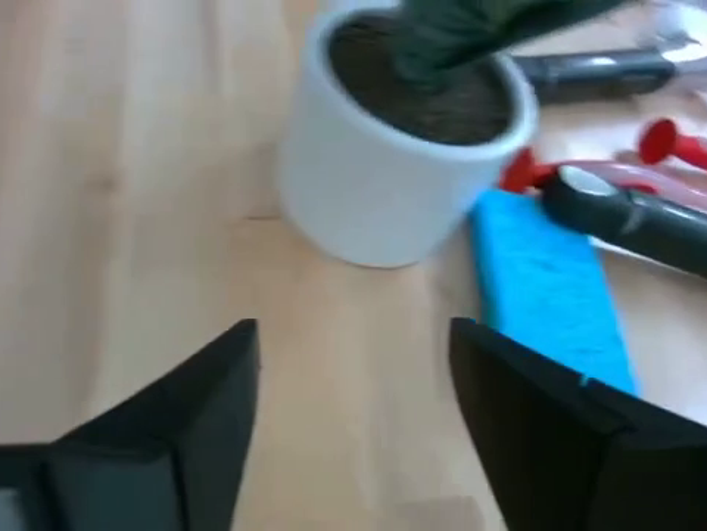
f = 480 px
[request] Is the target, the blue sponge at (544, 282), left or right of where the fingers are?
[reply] right
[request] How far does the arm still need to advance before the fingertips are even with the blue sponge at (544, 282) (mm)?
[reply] 109
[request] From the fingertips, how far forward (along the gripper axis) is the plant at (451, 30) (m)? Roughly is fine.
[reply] 0.07
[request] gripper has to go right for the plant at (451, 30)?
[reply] Yes
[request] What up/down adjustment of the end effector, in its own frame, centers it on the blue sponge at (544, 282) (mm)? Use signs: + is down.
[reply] 30
